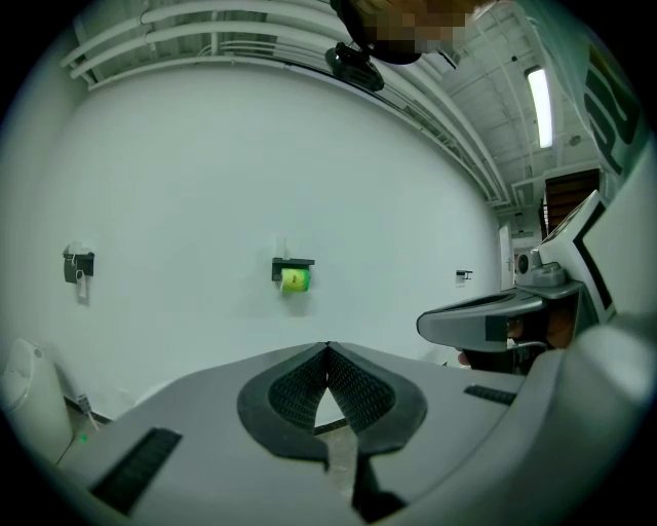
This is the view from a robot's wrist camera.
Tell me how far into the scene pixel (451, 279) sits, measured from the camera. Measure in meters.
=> 1.33 metres or so.
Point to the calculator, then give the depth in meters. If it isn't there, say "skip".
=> skip
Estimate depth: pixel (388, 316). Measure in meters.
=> Approximately 0.93 metres.
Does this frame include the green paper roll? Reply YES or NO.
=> YES.
